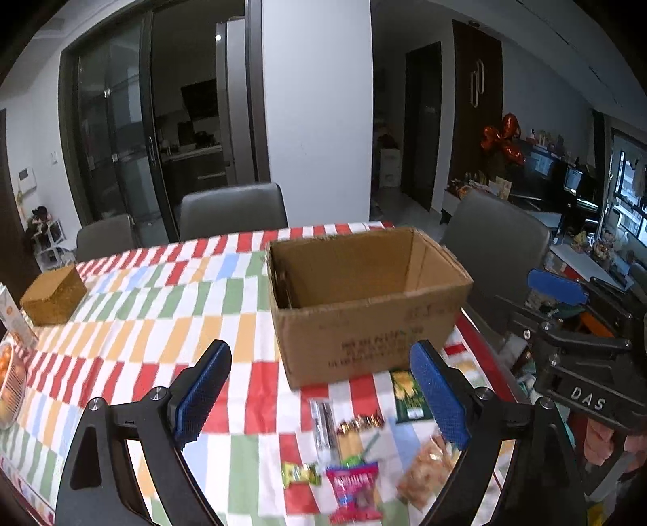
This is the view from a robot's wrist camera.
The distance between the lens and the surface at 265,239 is 65.9 centimeters.
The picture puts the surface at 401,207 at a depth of 281.2 centimeters.
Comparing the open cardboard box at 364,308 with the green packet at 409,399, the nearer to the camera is the open cardboard box.
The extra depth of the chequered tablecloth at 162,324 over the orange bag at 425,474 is 22.9 centimeters.
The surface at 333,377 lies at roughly 30.4 centimeters from the camera.
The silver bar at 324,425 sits 25.7 centimeters from the camera.
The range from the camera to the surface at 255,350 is 36.6 centimeters.
